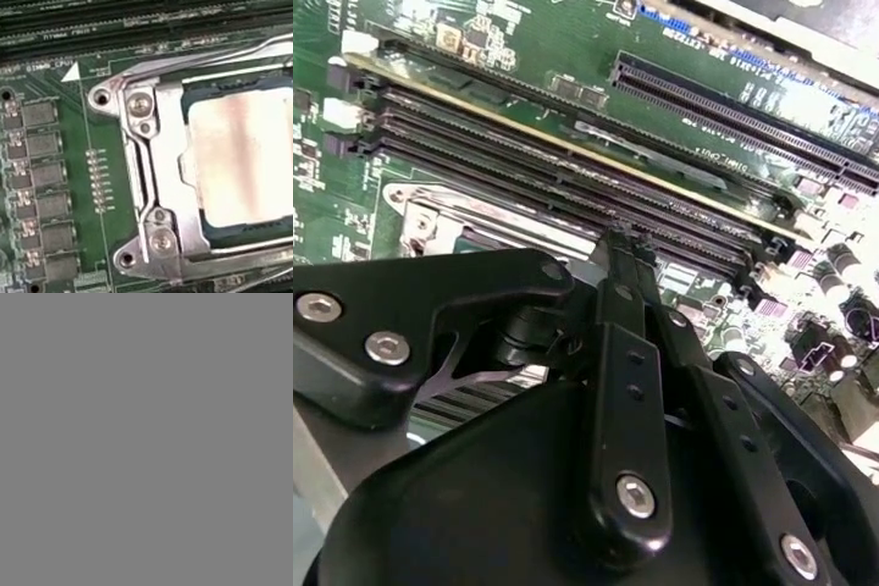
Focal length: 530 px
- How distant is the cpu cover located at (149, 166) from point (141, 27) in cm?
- Estimated: 4.8 centimeters.
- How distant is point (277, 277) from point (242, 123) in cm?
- Estimated: 5.4 centimeters.
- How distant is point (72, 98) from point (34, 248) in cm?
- Estimated: 5.2 centimeters.
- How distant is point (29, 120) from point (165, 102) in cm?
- Estimated: 4.5 centimeters.
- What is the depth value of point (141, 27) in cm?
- The camera is 18.1 centimeters from point (141, 27).
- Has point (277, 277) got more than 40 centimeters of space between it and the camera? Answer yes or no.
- No
